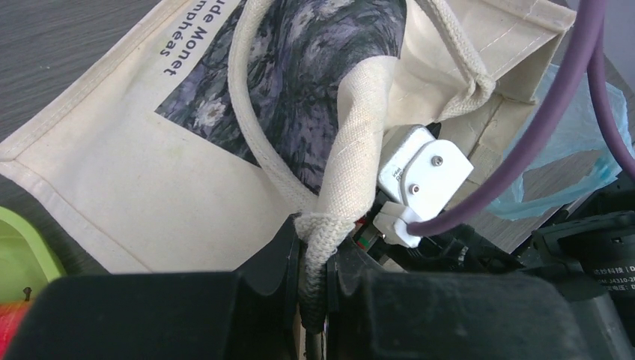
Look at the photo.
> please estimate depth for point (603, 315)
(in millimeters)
About 138 mm
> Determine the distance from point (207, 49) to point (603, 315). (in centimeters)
About 29 cm
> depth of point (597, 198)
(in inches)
About 18 in
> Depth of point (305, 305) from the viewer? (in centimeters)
About 10 cm
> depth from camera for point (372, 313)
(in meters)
About 0.03 m
